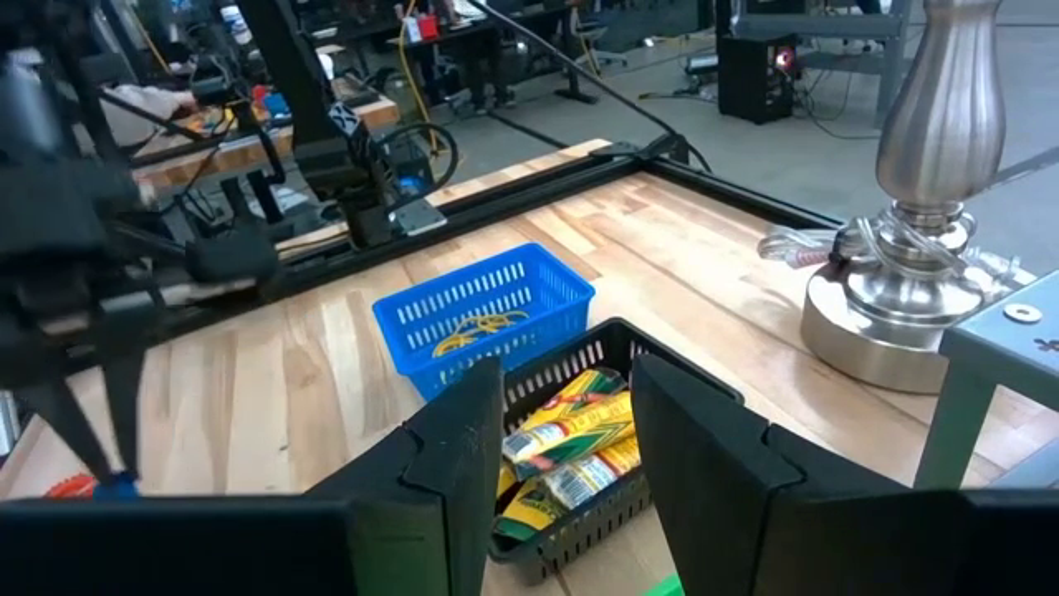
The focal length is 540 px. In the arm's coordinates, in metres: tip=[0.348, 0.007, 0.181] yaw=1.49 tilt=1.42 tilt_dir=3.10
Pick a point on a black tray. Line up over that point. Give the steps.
Black tray: pixel (622, 487)
Where the gripper would land: below the image
Gap right in the image: about 0.001 m
Gap up in the image: about 0.102 m
Image right, in the arm's axes = (cos(yaw), sin(yaw)) = (cos(1.49), sin(1.49)) = (0.081, 0.997)
Image up, in the arm's axes = (-sin(yaw), cos(yaw)) = (-0.997, 0.081)
Move = gap right * image right + gap up * image up = 0.001 * (0.081, 0.997) + 0.102 * (-0.997, 0.081) = (-0.102, 0.009) m
Goal = tip + move = (0.348, 0.007) + (-0.102, 0.009) = (0.246, 0.016) m
Distance to move = sqrt((-0.102)^2 + 0.009^2) = 0.102 m
Lined up before moving (within 0.02 m)? 0.102 >= 0.02, so no
